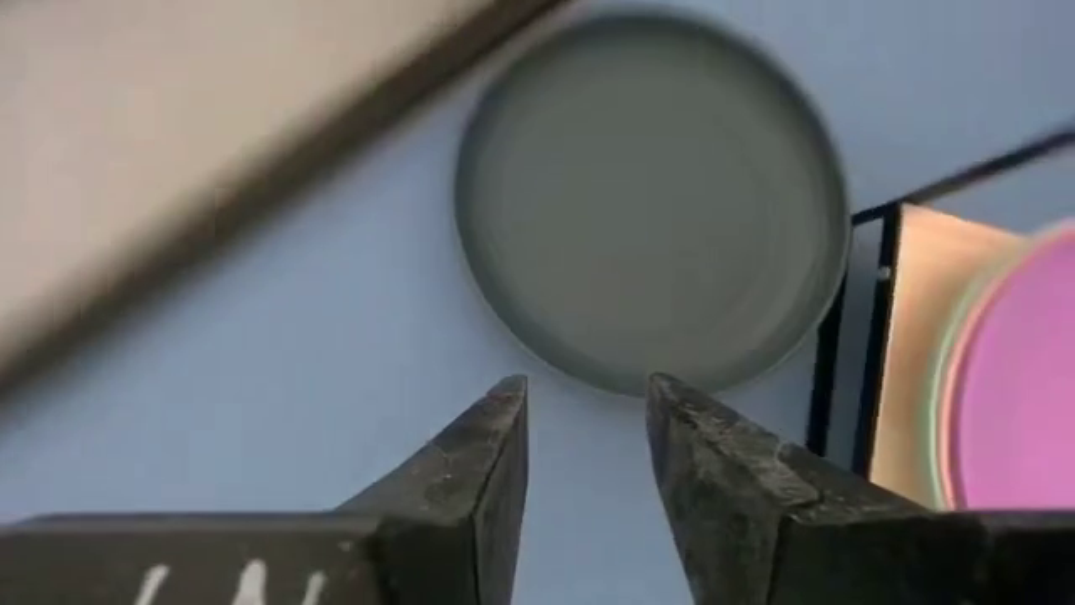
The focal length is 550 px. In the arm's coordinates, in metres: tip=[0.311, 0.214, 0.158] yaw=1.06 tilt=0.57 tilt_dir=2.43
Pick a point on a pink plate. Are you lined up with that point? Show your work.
Pink plate: pixel (1013, 404)
Where the gripper would land: (524, 414)
Gap right in the picture ~ 0.189 m
Gap up in the picture ~ 0.002 m
Picture right, in the arm's axes = (cos(yaw), sin(yaw)) = (cos(1.06), sin(1.06)) = (0.489, 0.872)
Picture up, in the arm's axes = (-sin(yaw), cos(yaw)) = (-0.872, 0.489)
Move = gap right * picture right + gap up * picture up = 0.189 * (0.489, 0.872) + 0.002 * (-0.872, 0.489) = (0.091, 0.166) m
Target = tip + move = (0.311, 0.214) + (0.091, 0.166) = (0.402, 0.380) m
Length of the move = sqrt(0.091**2 + 0.166**2) = 0.189 m
Lined up (within 0.02 m)? 0.189 >= 0.02, so no
